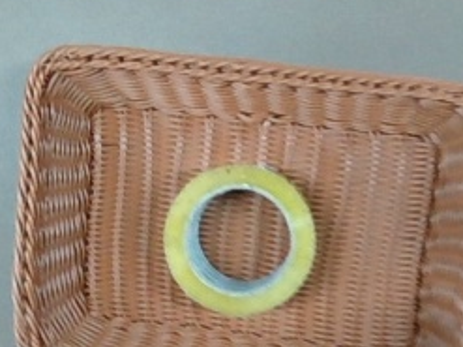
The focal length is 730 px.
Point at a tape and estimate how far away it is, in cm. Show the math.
Position in the image: (231, 297)
Edges: (164, 241), (315, 241)
Size in pixels = 315 − 164 = 151 px
Actual size ≈ 11.4 cm
Depth = focal length × actual size ÷ size in pixels = 730 × 11.4 ÷ 151 = 55.1 cm
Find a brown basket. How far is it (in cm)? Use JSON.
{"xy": [392, 158], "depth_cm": 57.2}
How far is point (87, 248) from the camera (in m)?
0.60
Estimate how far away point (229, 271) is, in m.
0.59
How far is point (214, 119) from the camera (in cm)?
57.8
